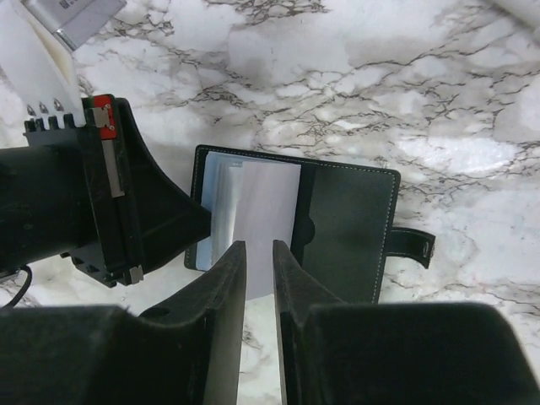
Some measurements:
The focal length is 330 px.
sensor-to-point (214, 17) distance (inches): 10
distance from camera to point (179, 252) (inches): 9
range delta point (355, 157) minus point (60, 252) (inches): 3
